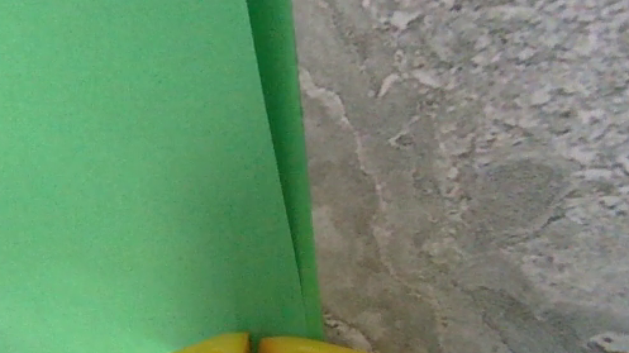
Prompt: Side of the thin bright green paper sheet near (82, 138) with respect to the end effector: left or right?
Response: left

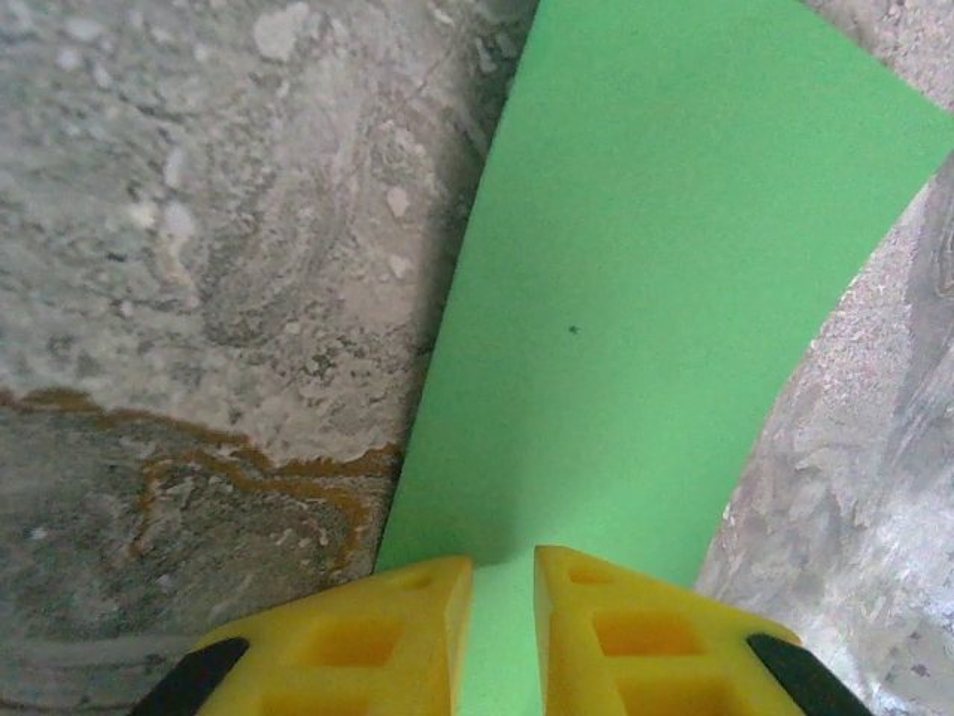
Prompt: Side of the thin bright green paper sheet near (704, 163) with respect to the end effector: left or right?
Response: right

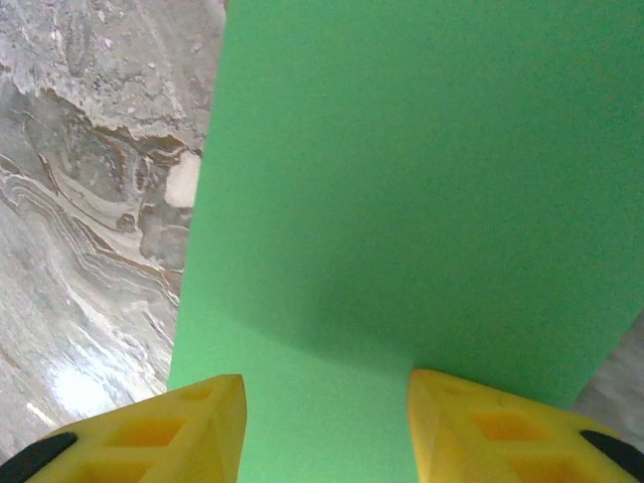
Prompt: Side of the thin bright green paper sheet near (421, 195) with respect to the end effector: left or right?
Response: right

